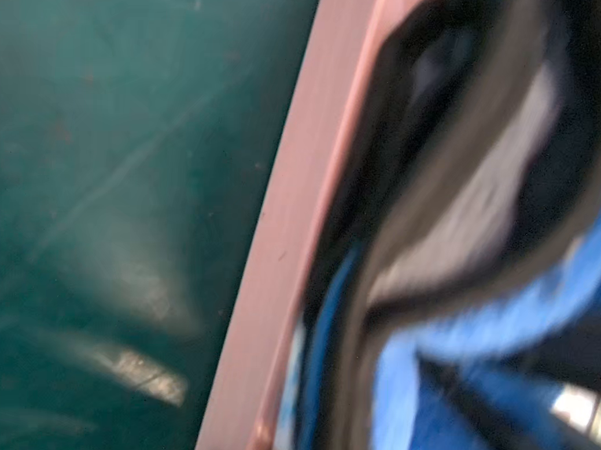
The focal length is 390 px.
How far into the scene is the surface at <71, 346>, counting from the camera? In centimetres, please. roughly 7.2 cm
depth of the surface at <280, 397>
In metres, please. roughly 0.079 m
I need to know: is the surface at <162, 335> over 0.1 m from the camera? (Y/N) N
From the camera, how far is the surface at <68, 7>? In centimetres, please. roughly 6.2 cm
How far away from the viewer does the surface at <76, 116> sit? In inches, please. roughly 2.6 in
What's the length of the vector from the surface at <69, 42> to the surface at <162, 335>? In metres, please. roughly 0.059 m
